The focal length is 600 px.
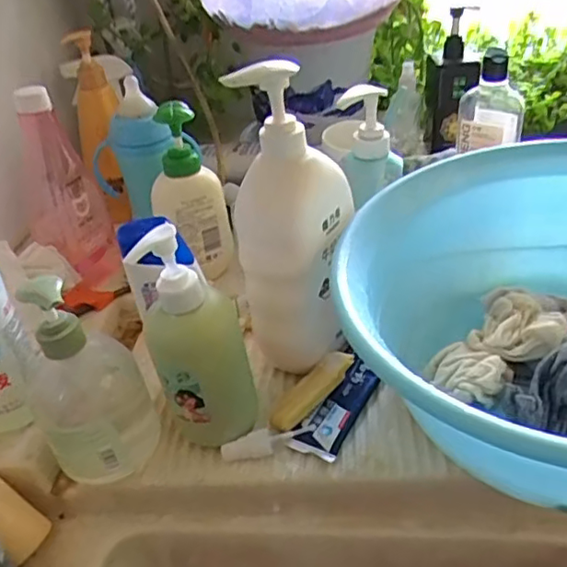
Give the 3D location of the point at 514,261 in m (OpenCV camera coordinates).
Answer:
(0.226, -0.021, 0.584)

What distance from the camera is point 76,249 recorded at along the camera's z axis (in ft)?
2.040

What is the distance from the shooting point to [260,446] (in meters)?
0.471

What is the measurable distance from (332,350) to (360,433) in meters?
0.075

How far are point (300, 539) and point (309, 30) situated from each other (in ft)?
1.718

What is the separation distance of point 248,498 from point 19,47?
1.918ft

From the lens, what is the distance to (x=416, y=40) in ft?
2.851

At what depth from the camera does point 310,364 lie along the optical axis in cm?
52.7

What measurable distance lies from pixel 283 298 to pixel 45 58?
47.9cm

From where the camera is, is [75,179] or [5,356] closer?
[5,356]

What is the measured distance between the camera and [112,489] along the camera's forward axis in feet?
1.568

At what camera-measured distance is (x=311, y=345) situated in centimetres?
51.4

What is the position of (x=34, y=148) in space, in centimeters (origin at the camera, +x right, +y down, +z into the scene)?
(-24.2, -13.1, 58.2)

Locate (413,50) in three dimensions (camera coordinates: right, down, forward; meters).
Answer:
(0.197, -0.353, 0.907)

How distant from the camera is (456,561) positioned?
1.554 ft

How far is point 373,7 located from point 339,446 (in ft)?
1.556

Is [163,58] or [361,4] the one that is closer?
[361,4]

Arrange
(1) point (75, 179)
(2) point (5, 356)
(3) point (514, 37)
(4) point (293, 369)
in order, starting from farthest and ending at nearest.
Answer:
1. (3) point (514, 37)
2. (1) point (75, 179)
3. (4) point (293, 369)
4. (2) point (5, 356)

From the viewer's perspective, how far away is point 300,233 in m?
0.472

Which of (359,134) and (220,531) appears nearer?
(220,531)

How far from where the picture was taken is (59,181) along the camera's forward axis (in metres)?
0.596

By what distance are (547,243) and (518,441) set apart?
0.327 metres

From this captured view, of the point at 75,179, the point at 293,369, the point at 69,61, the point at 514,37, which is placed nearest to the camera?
the point at 293,369
